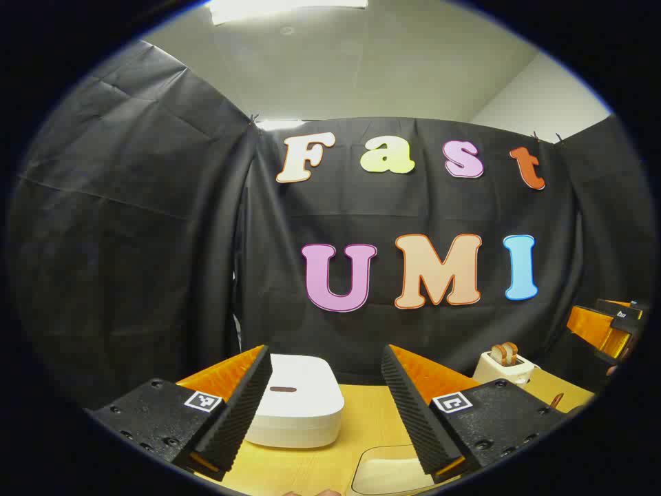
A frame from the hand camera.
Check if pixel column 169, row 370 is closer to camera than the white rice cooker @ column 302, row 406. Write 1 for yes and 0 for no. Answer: 0
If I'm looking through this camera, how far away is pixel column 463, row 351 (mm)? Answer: 634
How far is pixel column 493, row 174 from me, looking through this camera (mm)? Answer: 692
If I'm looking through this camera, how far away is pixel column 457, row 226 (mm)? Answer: 708
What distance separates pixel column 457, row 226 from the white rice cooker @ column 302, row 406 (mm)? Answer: 779
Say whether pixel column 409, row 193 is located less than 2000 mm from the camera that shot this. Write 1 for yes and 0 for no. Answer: 1
